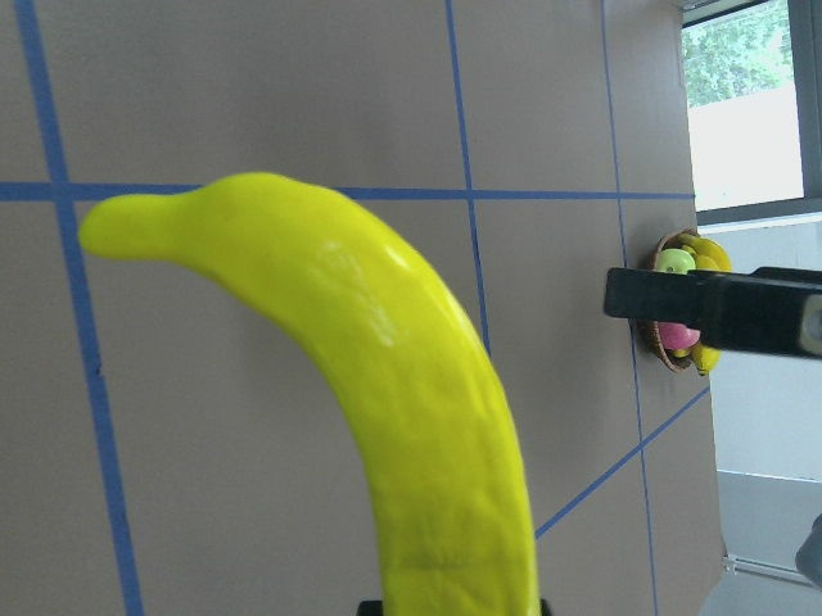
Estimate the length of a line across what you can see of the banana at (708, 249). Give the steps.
Real size ≈ 8.9 cm
Edges: (688, 234), (731, 266)
Apparent size = √((731 - 688)² + (266 - 234)²) = 54 px
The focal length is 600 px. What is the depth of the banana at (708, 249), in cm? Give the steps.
Depth = focal length × real size / apparent size = 600 × 8.9 / 54 = 98.9 cm
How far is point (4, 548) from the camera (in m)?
0.303
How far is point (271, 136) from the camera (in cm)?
43.0
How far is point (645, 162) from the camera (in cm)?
95.4
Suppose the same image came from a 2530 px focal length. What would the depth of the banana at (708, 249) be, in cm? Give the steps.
Depth = focal length × real size / apparent size = 2530 × 8.9 / 54 = 417.0 cm
